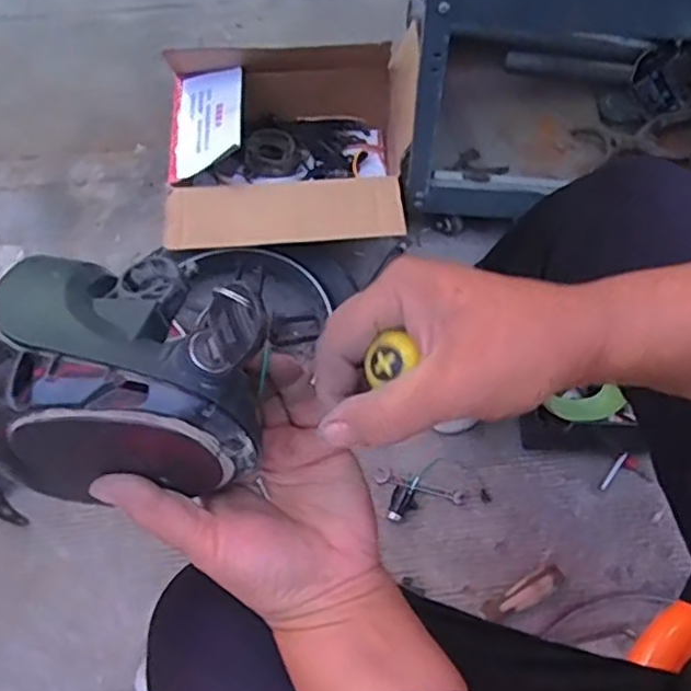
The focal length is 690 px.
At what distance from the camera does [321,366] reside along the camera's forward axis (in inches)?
12.04

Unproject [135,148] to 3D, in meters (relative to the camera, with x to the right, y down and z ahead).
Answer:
(-0.353, -0.330, 1.208)

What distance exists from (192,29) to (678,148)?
891 mm

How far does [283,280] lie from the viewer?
1.043 metres

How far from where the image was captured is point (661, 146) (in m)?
1.059

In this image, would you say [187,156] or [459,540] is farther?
[187,156]

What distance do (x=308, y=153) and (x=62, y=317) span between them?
0.879 meters

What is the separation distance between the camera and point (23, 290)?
1.097 feet

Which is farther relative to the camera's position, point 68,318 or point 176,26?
point 176,26

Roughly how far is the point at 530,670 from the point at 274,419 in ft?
0.704

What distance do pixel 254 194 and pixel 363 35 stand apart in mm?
551

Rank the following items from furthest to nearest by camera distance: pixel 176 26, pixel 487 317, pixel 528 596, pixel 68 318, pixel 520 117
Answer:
pixel 176 26 → pixel 520 117 → pixel 528 596 → pixel 68 318 → pixel 487 317

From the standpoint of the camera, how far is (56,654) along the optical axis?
839 millimetres

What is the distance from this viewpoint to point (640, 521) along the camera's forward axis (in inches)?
34.90

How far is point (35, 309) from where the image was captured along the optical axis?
0.320 metres

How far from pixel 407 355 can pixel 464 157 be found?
855 mm

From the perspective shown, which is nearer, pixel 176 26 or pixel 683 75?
pixel 683 75

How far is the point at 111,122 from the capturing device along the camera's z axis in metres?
1.239

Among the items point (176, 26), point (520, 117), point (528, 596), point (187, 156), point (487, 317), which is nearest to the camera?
point (487, 317)

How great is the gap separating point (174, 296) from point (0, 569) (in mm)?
728

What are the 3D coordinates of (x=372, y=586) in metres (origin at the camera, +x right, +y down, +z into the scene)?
(0.014, 0.119, 0.333)

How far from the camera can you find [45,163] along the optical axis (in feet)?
3.924

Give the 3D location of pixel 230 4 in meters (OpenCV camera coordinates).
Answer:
(-0.217, -0.647, 1.376)
